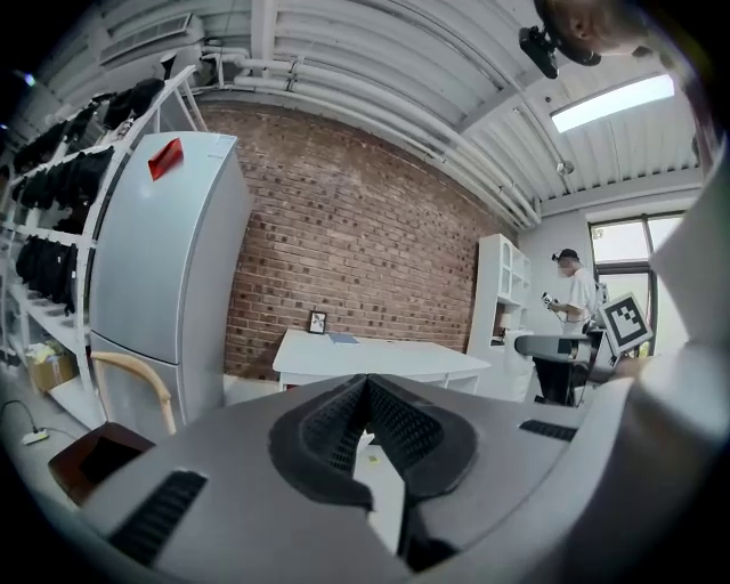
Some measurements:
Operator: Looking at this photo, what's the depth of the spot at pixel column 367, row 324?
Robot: 1277 mm or so.
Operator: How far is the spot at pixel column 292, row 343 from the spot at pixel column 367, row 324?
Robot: Just about 612 mm.
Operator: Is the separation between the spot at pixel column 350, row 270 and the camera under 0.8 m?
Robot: Nope.
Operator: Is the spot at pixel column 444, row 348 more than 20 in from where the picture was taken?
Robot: Yep.
